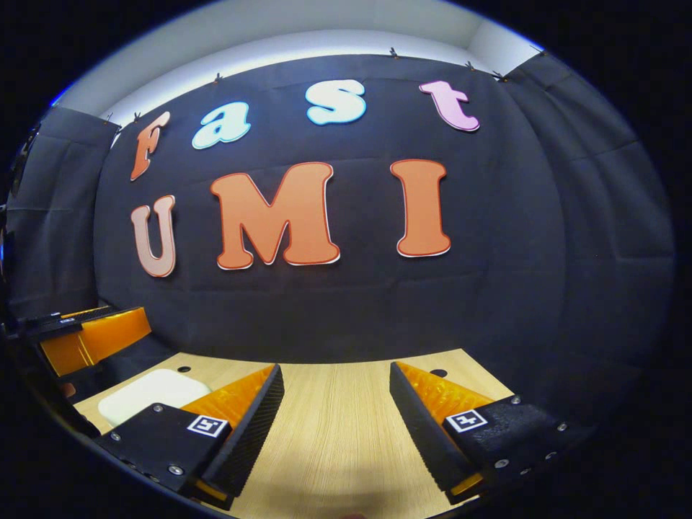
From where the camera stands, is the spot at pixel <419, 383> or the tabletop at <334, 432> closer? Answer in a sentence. In the depth comparison of the spot at pixel <419, 383> and the tabletop at <334, 432>, the closer one is the spot at pixel <419, 383>.
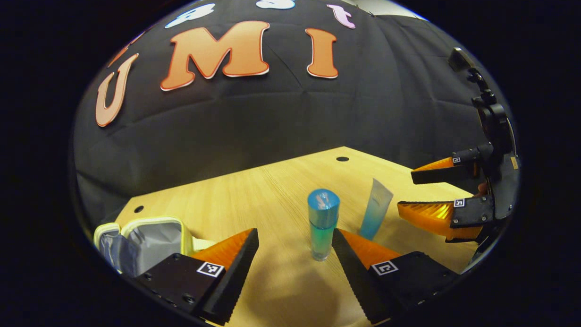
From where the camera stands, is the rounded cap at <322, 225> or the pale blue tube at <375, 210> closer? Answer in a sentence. In the depth comparison of the rounded cap at <322, 225> and the pale blue tube at <375, 210>, the closer one is the rounded cap.
